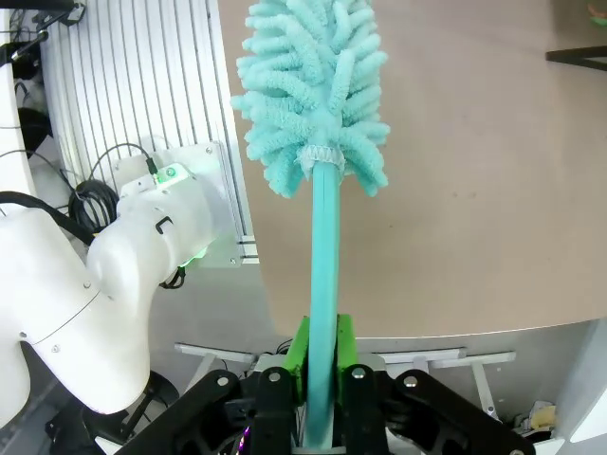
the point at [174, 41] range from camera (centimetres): 44.4
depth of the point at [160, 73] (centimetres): 47.4
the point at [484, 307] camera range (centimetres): 43.5
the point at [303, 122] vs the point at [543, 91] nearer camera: point at [303, 122]
